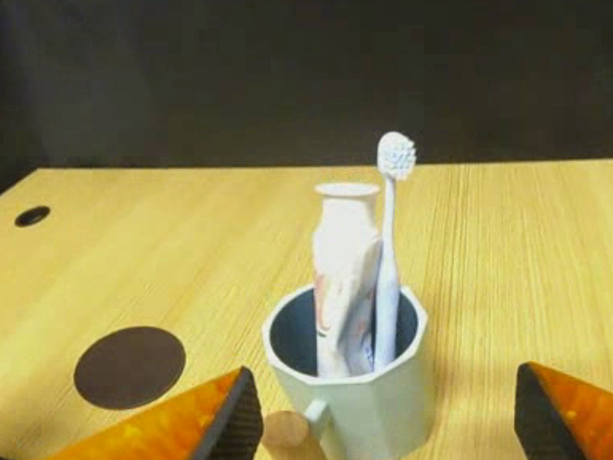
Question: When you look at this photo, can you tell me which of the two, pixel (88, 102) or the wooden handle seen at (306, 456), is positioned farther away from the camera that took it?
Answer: pixel (88, 102)

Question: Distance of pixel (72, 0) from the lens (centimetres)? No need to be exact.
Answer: roughly 52 centimeters

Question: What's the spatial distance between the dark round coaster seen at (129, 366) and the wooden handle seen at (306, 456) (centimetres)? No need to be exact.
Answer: roughly 21 centimeters

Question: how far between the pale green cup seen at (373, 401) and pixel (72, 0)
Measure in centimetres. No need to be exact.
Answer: roughly 60 centimeters

